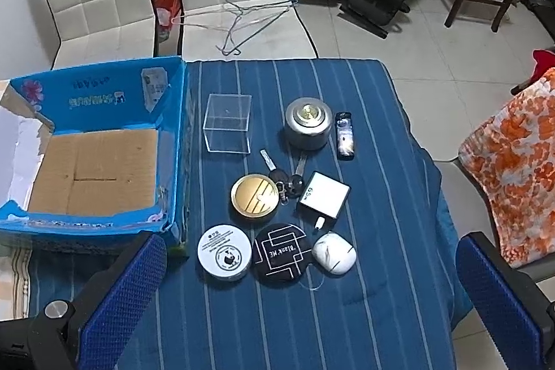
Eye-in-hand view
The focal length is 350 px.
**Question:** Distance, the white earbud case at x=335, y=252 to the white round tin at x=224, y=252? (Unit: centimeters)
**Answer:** ~13.7 centimeters

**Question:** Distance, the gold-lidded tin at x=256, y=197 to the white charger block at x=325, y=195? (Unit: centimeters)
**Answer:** ~9.1 centimeters

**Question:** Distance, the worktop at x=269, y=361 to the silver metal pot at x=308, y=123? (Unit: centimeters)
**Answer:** ~32.1 centimeters

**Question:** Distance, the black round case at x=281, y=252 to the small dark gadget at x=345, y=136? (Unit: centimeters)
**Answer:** ~20.6 centimeters

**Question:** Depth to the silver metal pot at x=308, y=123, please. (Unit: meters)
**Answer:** ~0.489 meters

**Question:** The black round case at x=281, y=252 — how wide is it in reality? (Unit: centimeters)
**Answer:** ~7.0 centimeters

